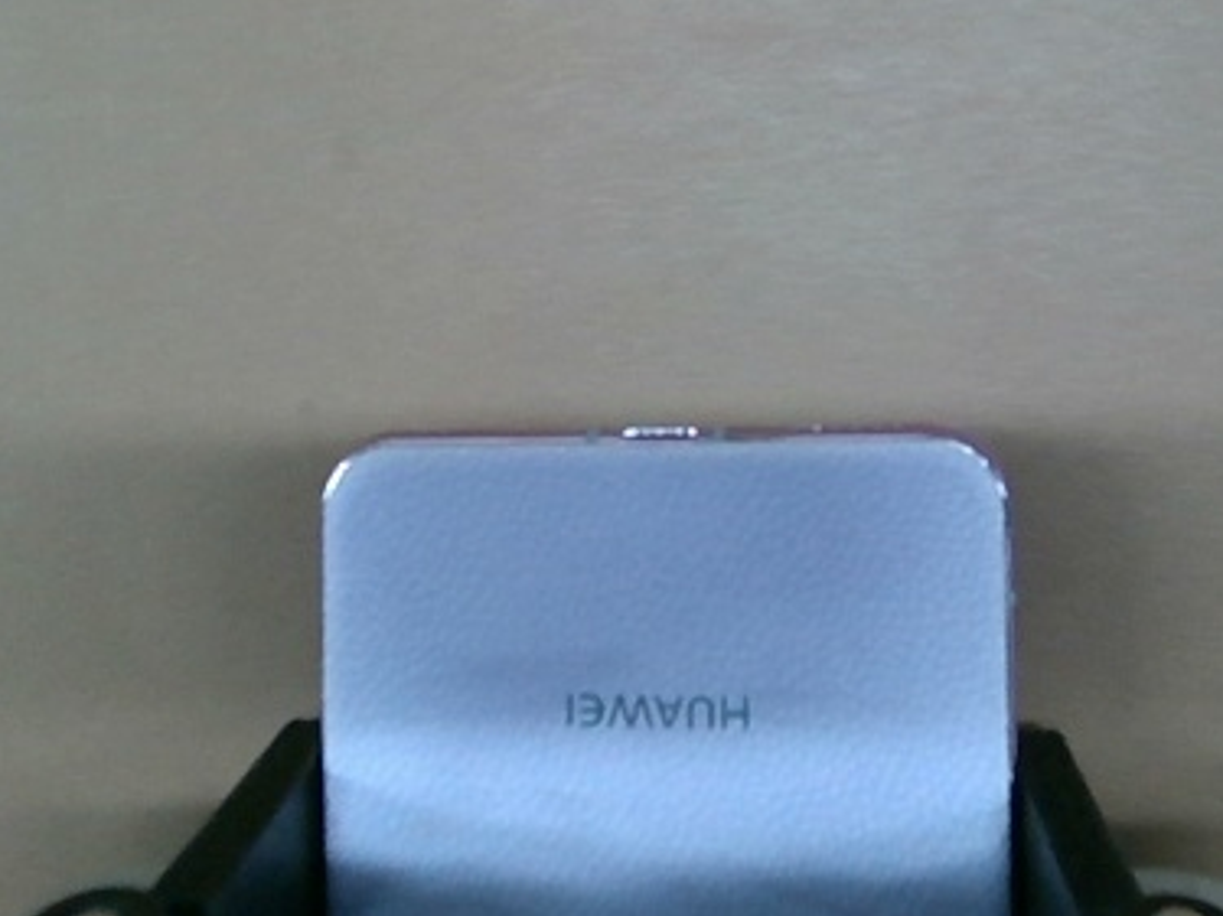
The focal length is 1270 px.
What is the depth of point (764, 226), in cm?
14.9
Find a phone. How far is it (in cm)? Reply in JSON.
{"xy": [666, 686], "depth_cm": 12.9}
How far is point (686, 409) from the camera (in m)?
0.150
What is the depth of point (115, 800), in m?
0.152
